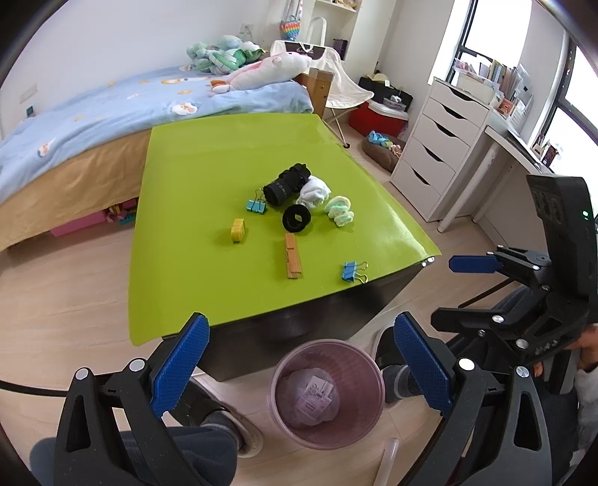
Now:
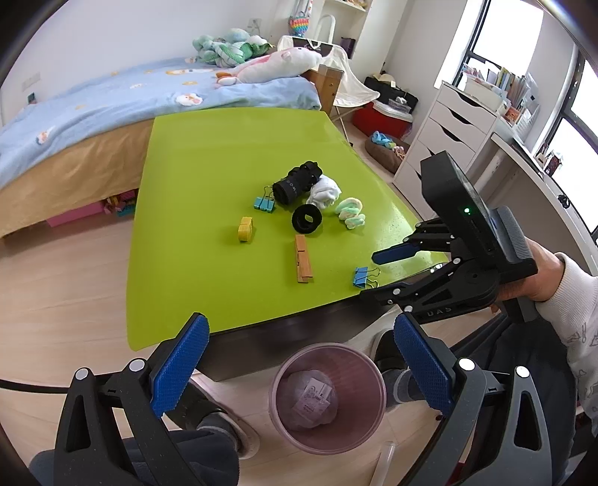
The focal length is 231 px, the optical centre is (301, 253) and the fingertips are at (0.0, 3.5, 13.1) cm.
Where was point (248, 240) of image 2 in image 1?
[241, 240]
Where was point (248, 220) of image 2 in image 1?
[240, 221]
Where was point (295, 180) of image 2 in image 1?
[284, 182]
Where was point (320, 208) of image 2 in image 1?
[309, 207]
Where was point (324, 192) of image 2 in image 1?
[312, 192]
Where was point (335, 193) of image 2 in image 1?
[323, 192]
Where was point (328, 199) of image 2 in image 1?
[316, 199]
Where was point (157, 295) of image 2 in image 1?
[157, 294]
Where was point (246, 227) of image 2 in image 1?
[238, 228]
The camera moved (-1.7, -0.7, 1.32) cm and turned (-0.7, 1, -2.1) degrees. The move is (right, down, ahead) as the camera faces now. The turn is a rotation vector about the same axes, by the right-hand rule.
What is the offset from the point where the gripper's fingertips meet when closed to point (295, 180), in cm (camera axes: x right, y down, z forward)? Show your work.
Same point in image 1: (284, 182)
Lens distortion: too large to triangulate
Depth by eye ≈ 30.8 cm
Right of the camera ≈ -0.9 cm
Down from the camera ≈ -10.0 cm
Offset = (right, down, depth) - fingertips = (-0.9, -10.0, 30.8) - (0.0, 3.5, 13.1) = (-0.9, -13.5, 17.7) cm
Between the fingers? no
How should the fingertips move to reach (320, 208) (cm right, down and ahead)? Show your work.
Same point in image 1: (309, 207)
Lens distortion: too large to triangulate
Depth by eye ≈ 31.0 cm
Right of the camera ≈ 2.6 cm
Down from the camera ≈ -6.2 cm
Offset = (right, down, depth) - fingertips = (2.6, -6.2, 31.0) - (0.0, 3.5, 13.1) = (2.6, -9.7, 17.9) cm
Between the fingers? no
